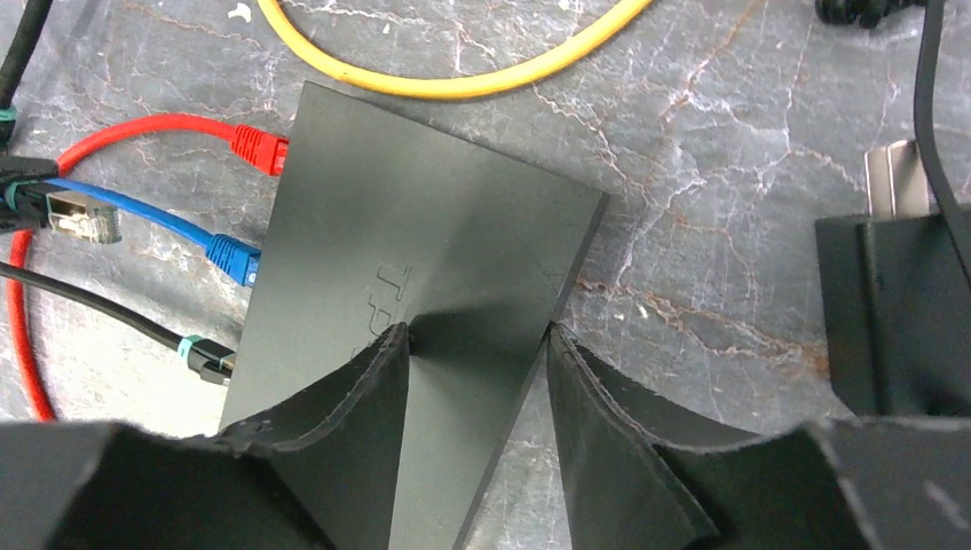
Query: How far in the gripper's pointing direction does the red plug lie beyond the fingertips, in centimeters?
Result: about 6.6 centimeters
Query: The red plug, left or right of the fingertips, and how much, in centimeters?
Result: 8.0 centimeters to the left
